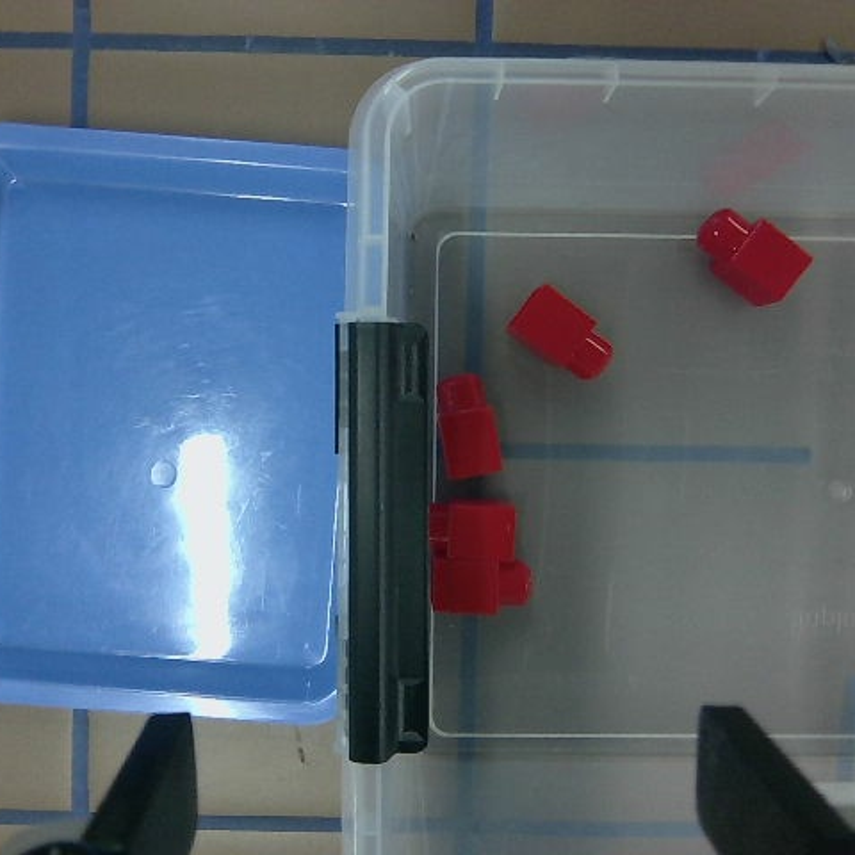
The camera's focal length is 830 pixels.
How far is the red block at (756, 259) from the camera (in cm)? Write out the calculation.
Physical size: about 6.1 cm
Opposite edges: (706, 219), (791, 287)
Apparent size = sqrt((791 - 706)^2 + (287 - 219)^2) = 109 px
Distance from the camera = focal length * physical size / apparent size = 830 * 6.1 / 109 = 46.4 cm
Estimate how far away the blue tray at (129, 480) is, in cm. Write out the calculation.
Physical size: about 33.0 cm
Opposite edges: (123, 707), (149, 136)
Apparent size = sqrt((149 - 123)^2 + (707 - 136)^2) = 572 px
Distance from the camera = focal length * physical size / apparent size = 830 * 33.0 / 572 = 47.9 cm
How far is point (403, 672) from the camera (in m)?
0.333
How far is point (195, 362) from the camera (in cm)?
49.9
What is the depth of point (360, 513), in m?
0.326
